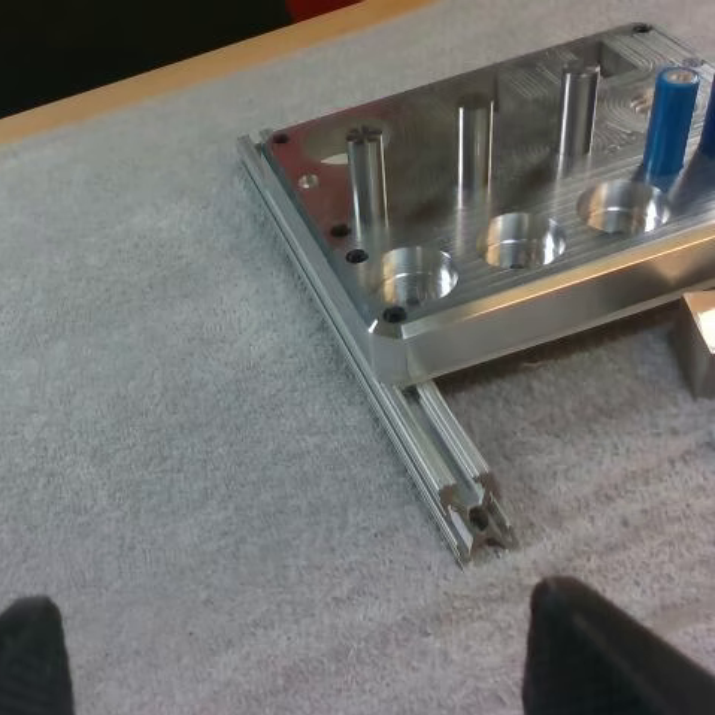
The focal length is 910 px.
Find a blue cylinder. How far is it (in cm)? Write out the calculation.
Pixel: (676, 82)
Opposite edges: (662, 175), (680, 68)
Size in pixels = sqrt((680 - 662)^2 + (175 - 68)^2) = 109 px
Real size: about 4.9 cm
Depth = focal length * real size / size in pixels = 910 * 4.9 / 109 = 40.9 cm
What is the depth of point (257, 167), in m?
0.53
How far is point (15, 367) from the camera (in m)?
0.50
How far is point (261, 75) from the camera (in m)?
0.69
